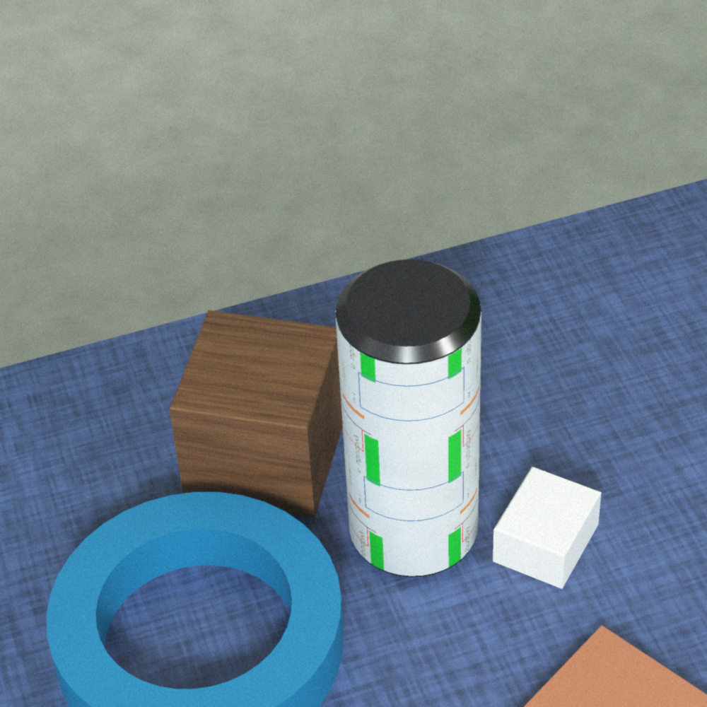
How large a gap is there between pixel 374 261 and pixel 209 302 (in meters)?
0.20

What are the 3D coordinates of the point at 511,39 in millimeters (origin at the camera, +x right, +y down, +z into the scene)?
(212, -422, 2513)

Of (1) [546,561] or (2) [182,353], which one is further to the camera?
(2) [182,353]

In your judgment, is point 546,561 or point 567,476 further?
point 567,476

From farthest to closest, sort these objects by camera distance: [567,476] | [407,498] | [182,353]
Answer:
1. [182,353]
2. [567,476]
3. [407,498]

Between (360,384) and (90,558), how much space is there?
141 mm

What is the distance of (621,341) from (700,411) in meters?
0.05

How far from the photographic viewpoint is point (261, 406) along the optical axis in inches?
29.51

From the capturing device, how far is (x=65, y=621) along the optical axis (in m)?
0.72

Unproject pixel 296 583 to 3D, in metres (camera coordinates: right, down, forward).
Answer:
(-0.022, 0.090, 0.730)

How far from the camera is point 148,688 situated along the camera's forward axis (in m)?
0.70

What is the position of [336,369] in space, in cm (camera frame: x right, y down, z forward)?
(-0.7, 0.7, 78.3)

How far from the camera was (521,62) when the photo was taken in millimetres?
2478

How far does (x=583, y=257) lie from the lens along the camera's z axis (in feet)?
2.90

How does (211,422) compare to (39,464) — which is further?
(39,464)

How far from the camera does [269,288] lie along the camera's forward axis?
220.0 centimetres

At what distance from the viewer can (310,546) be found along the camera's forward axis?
2.433ft

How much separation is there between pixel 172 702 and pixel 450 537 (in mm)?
129

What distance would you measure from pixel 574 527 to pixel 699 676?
0.248ft

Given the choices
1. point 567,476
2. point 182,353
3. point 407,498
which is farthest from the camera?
point 182,353

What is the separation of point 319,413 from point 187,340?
119 mm

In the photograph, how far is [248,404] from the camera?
75.1 cm

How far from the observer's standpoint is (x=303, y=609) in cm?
72.1
